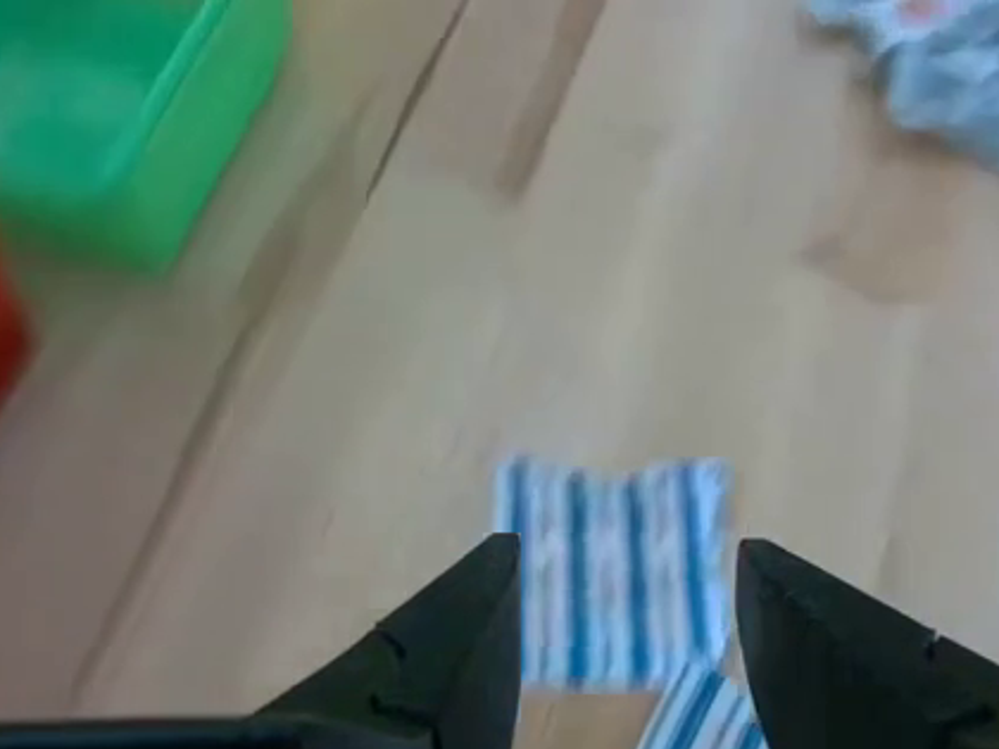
The gripper backs away from the green bin at column 91, row 96 by moving to the right.
Along the image's vertical axis, the green bin at column 91, row 96 is displaced from the blue-striped white packet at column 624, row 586 in this direction: up.
The green bin at column 91, row 96 lies, in relation to the blue-striped white packet, on the left side of it in the image.
